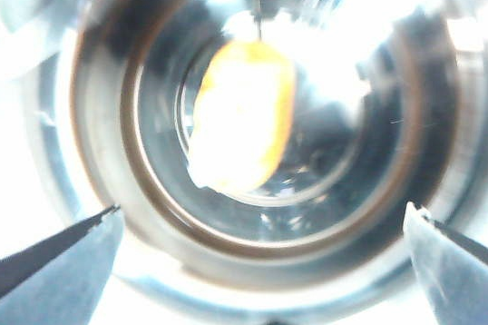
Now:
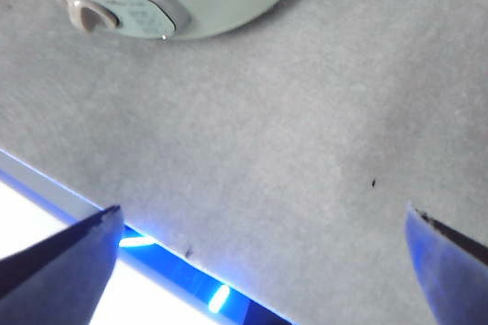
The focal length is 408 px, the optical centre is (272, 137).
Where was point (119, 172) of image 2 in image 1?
out of view
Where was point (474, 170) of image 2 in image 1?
out of view
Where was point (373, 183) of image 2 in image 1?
out of view
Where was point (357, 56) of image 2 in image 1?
hidden
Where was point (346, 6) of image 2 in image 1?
hidden
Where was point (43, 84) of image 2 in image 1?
hidden
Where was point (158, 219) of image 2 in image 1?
out of view
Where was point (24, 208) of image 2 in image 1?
out of view
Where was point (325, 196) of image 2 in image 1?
out of view
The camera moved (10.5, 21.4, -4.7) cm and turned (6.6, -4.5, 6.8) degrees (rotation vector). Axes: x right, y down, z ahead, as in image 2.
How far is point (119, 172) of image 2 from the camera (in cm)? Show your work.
Match in image 1: out of view, so can't triangulate
Depth ≈ 35.9 cm
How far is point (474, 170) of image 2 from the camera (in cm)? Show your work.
Match in image 1: out of view, so can't triangulate
Depth ≈ 32.8 cm
